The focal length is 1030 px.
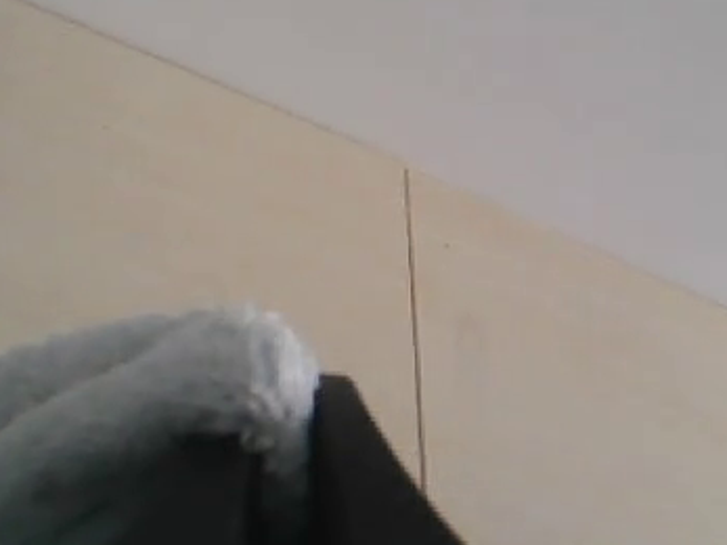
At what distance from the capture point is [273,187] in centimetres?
73.8

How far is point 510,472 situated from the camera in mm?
724

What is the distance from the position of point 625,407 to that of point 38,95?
496 millimetres

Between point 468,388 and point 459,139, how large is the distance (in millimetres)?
195

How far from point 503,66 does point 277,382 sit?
0.666 m

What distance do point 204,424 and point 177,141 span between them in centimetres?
62.8

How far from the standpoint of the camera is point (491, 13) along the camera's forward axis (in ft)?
2.303

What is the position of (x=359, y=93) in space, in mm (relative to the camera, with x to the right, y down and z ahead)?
(-3, -134, 768)

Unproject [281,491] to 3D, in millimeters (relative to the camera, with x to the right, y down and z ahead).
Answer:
(-8, 21, 102)

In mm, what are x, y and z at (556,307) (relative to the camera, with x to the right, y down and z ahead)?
(153, 26, 845)

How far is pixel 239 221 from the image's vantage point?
2.307 feet

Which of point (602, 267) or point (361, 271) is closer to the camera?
point (361, 271)

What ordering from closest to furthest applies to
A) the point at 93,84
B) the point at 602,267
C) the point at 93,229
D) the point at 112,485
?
the point at 112,485 < the point at 93,229 < the point at 93,84 < the point at 602,267

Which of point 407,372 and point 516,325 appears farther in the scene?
point 516,325

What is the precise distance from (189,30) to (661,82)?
34.1 centimetres

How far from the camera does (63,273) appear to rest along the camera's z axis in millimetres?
603

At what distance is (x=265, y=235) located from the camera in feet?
2.329

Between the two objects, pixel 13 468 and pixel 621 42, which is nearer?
pixel 13 468

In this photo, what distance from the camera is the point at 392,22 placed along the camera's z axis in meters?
0.710

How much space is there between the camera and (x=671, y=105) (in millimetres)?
772

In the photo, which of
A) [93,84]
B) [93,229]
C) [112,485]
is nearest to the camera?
[112,485]

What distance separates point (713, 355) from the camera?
3.049ft

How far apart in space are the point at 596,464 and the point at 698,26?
1.038ft
